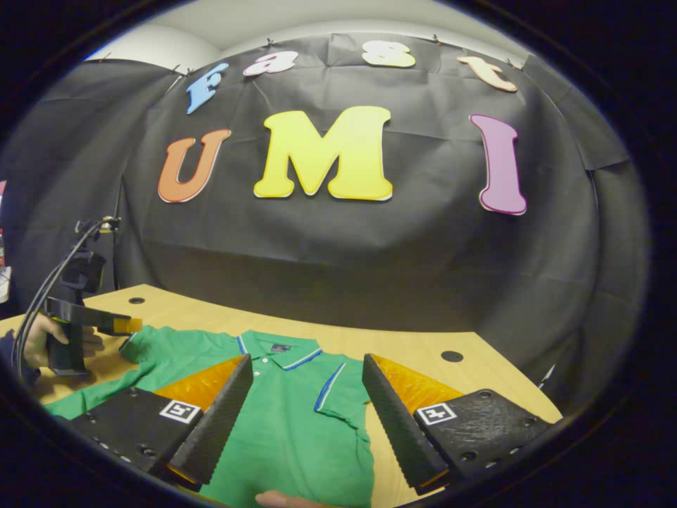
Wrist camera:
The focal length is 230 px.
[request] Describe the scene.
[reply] A green polo shirt is spread out on a light wooden table, with two black and orange gripper jaws in the foreground. At the left, a hand holds another black gripper device near the shirt's sleeve. Behind the table hangs a black backdrop with large colorful letters on it.
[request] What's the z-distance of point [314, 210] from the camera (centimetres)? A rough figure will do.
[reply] About 53 cm from the camera.
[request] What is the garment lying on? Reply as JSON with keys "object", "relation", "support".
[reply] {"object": "green polo shirt", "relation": "on", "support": "wooden table"}
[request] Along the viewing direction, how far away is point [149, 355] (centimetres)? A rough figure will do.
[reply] Around 26 cm.
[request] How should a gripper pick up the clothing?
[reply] Pinch a sleeve or edge of the fabric gently and lift slowly so it doesn't bunch up or slip.
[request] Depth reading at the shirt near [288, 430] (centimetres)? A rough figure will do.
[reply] I'd estimate 20 cm.
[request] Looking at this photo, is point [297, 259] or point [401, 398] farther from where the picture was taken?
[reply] Point [297, 259], by depth.
